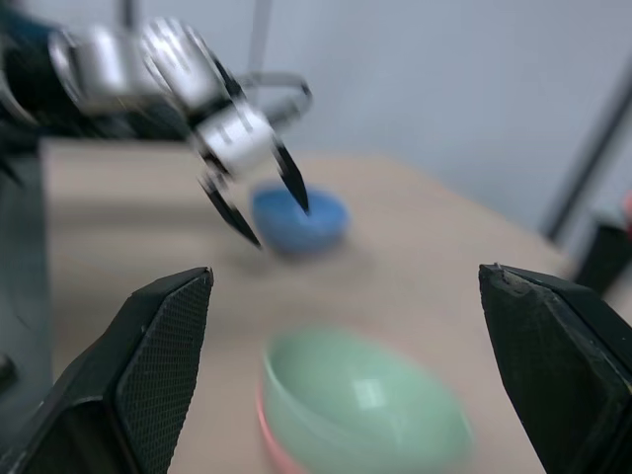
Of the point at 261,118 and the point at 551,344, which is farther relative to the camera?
the point at 261,118

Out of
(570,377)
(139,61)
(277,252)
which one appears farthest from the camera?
(277,252)

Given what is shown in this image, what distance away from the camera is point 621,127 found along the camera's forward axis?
2.565ft

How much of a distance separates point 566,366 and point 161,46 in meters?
0.363

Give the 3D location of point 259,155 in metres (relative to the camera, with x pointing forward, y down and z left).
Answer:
(0.350, -0.072, 0.046)

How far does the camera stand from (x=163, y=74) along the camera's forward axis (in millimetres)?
330

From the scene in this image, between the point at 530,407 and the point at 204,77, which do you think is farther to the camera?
the point at 204,77

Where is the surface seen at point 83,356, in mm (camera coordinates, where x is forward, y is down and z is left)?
(62, 20, 37)

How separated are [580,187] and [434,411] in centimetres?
79.1

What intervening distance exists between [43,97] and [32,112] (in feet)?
0.061

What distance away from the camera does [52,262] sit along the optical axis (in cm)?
39.3

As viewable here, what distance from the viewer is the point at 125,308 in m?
0.073

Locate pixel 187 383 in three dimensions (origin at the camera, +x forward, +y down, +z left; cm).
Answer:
(8.3, 3.2, 2.6)

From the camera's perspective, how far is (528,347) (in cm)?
7.7

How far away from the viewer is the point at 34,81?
33.4 centimetres

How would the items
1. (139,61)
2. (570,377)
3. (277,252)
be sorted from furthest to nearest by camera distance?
(277,252)
(139,61)
(570,377)

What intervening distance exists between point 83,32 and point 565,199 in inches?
36.59

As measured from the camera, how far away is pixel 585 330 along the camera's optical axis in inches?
2.56

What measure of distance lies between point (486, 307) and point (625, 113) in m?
0.943

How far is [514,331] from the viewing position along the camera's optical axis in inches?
3.25

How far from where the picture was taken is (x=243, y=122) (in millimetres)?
347

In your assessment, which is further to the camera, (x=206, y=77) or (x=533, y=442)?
(x=206, y=77)
